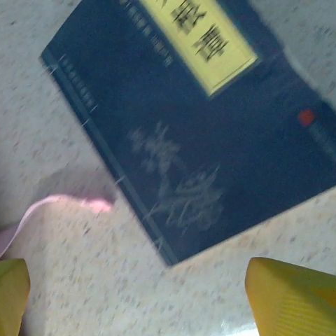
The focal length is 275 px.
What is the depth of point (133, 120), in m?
0.18
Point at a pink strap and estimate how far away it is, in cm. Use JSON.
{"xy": [96, 204], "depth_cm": 20.8}
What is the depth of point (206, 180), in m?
0.17
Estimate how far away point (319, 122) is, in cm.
13.9
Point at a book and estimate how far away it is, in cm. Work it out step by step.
Pixel: (208, 119)
Edge pixels: (102, 159), (283, 48)
Span in the image = √((283 - 102)² + (159 - 48)²) = 212 px
Actual span ≈ 12.8 cm
Depth = focal length · actual span / span in the image = 275 · 12.8 / 212 = 16.6 cm
